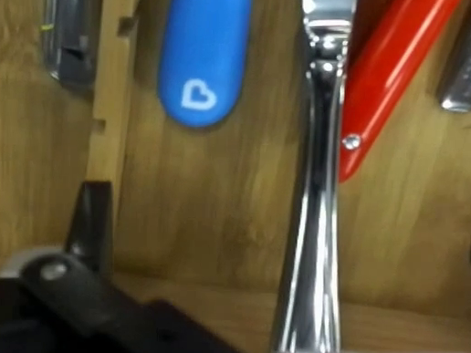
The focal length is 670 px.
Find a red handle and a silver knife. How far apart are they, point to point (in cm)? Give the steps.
Red handle: pixel (385, 67), depth ≈ 18.1 cm
Silver knife: pixel (308, 290), depth ≈ 18.7 cm
Gap in the image plane ≈ 6.5 cm
Depth gap = 18.7 - 18.1 = 0.6 cm
Straight-line distance = √(gap in the image plane² + depth gap²) = √(6.5² + 0.6²) = 6.5 cm
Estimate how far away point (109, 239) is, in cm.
13.3
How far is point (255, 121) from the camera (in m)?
0.207
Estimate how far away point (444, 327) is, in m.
0.231
